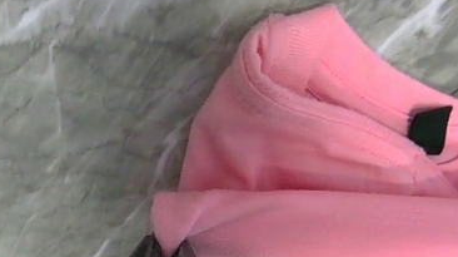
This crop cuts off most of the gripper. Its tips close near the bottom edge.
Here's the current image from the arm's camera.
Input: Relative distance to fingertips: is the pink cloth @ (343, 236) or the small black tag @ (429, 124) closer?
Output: the pink cloth
